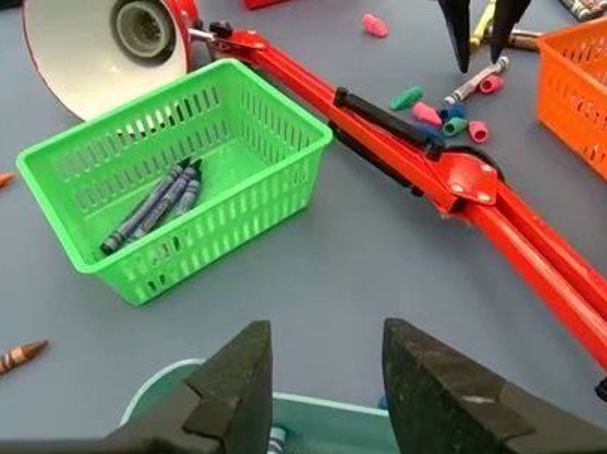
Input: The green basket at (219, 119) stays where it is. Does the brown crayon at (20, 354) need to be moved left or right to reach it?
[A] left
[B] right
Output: B
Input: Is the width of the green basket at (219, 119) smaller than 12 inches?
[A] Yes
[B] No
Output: A
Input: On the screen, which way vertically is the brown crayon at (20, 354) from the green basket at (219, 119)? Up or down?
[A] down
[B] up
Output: A
